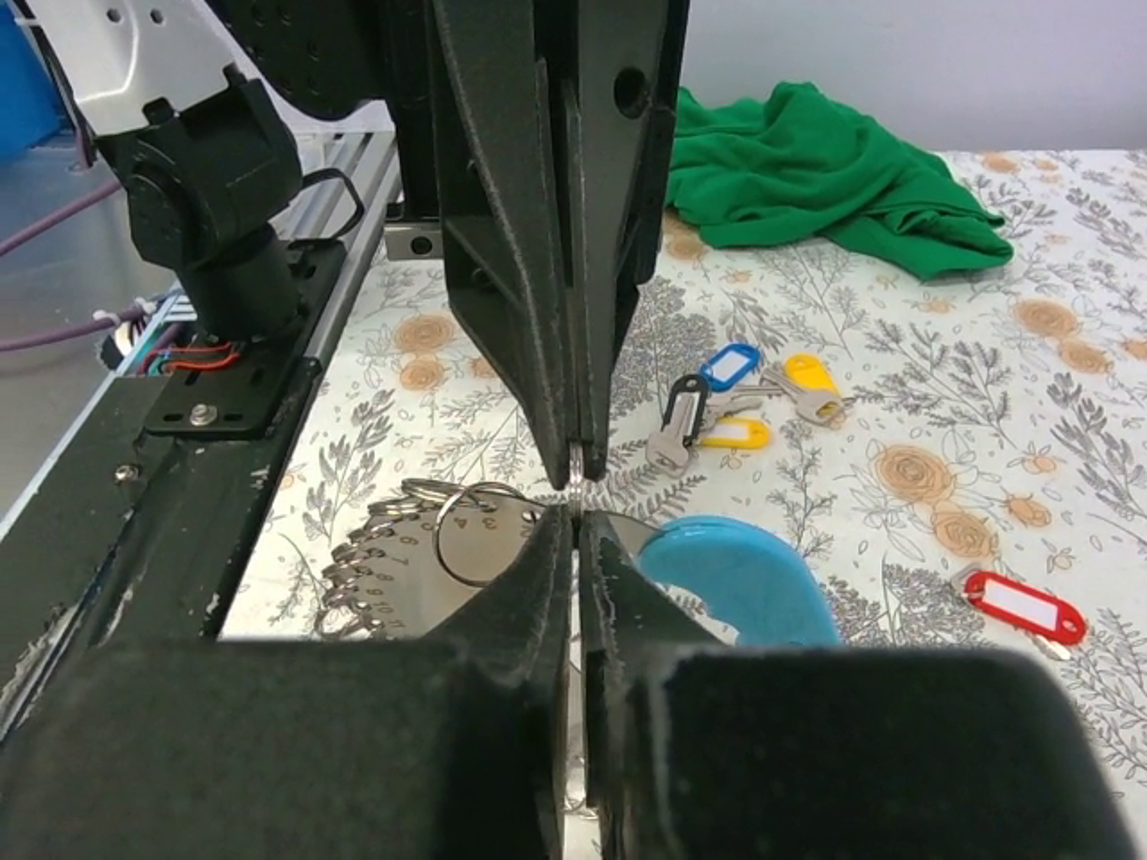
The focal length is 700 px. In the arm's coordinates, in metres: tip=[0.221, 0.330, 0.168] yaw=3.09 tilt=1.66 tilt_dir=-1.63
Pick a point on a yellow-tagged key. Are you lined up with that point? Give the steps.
Yellow-tagged key: at (746, 434)
Spot straight below the gripper: (576, 525)
Offset right in the image ≈ 0.088 m
Offset up in the image ≈ 0.180 m
Image right, in the arm's axes = (cos(yaw), sin(yaw)) = (cos(3.09), sin(3.09)) = (-0.999, 0.052)
Image up, in the arm's axes = (-sin(yaw), cos(yaw)) = (-0.052, -0.999)
Move = offset right × image right + offset up × image up = 0.088 × (-0.999, 0.052) + 0.180 × (-0.052, -0.999) = (-0.097, -0.175) m
Target = tip + move = (0.221, 0.330) + (-0.097, -0.175) = (0.124, 0.155) m
Length of the move = √((-0.097)² + (-0.175)²) = 0.200 m
Lined up (within 0.02 m)? 0.200 ≥ 0.02, so no
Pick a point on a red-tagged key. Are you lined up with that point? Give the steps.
Red-tagged key: at (997, 595)
Spot straight below the gripper: (576, 525)
Offset right in the image ≈ 0.182 m
Offset up in the image ≈ 0.077 m, ignoring height (the point only appears below the landing spot because of the viewpoint)
Image right, in the arm's axes = (cos(yaw), sin(yaw)) = (cos(3.09), sin(3.09)) = (-0.999, 0.052)
Image up, in the arm's axes = (-sin(yaw), cos(yaw)) = (-0.052, -0.999)
Move = offset right × image right + offset up × image up = 0.182 × (-0.999, 0.052) + 0.077 × (-0.052, -0.999) = (-0.186, -0.067) m
Target = tip + move = (0.221, 0.330) + (-0.186, -0.067) = (0.035, 0.263) m
Length of the move = √((-0.186)² + (-0.067)²) = 0.198 m
Lined up (within 0.02 m)? 0.198 ≥ 0.02, so no
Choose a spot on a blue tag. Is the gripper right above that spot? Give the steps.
Blue tag: at (739, 359)
Spot straight below the gripper: (576, 525)
Offset right in the image ≈ 0.093 m
Offset up in the image ≈ 0.241 m
Image right, in the arm's axes = (cos(yaw), sin(yaw)) = (cos(3.09), sin(3.09)) = (-0.999, 0.052)
Image up, in the arm's axes = (-sin(yaw), cos(yaw)) = (-0.052, -0.999)
Move = offset right × image right + offset up × image up = 0.093 × (-0.999, 0.052) + 0.241 × (-0.052, -0.999) = (-0.105, -0.236) m
Target = tip + move = (0.221, 0.330) + (-0.105, -0.236) = (0.116, 0.094) m
Length of the move = √((-0.105)² + (-0.236)²) = 0.258 m
Lined up (within 0.02 m)? 0.258 ≥ 0.02, so no
